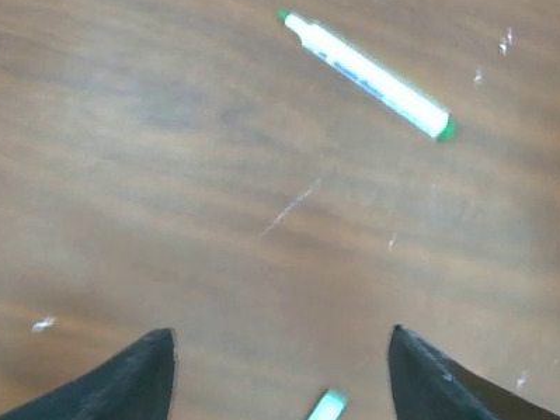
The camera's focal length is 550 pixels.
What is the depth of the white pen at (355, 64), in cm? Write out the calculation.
Physical span ≈ 11.1 cm
Endpoints: (279, 13), (453, 132)
Span in pixels = sqrt((453 - 279)^2 + (132 - 13)^2) = 211 px
Distance from the camera = focal length * physical span / span in pixels = 550 * 11.1 / 211 = 28.9 cm
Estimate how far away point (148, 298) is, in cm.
31.4
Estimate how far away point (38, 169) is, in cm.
30.9
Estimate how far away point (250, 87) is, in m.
0.29
